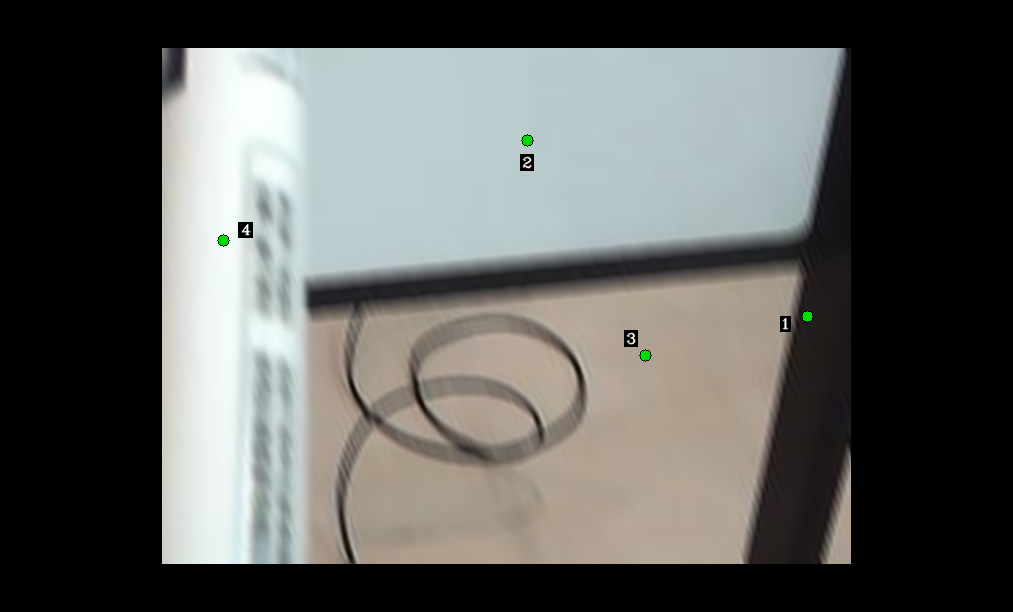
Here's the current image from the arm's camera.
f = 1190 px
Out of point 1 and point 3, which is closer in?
Point 1.
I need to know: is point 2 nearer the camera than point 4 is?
No.
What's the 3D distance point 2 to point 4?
394 millimetres.
